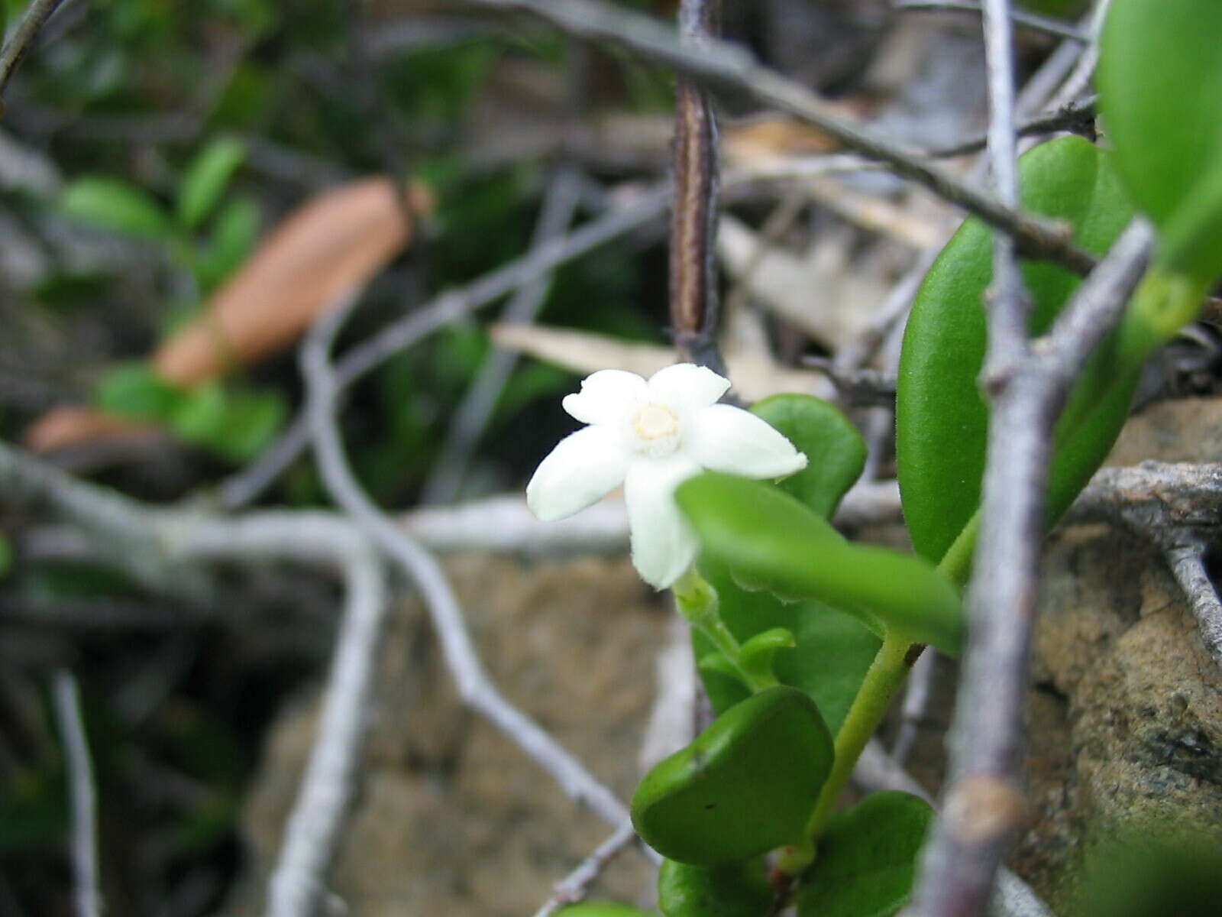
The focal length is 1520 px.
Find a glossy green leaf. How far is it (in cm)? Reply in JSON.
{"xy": [962, 350], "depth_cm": 8.5}
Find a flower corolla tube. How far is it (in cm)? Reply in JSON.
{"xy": [654, 456], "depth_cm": 8.4}
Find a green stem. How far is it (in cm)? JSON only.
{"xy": [855, 737], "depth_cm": 8.9}
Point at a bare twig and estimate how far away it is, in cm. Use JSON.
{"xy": [433, 584], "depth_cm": 14.4}
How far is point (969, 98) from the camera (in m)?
0.18
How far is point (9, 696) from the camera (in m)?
0.19
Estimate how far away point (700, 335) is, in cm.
10.5
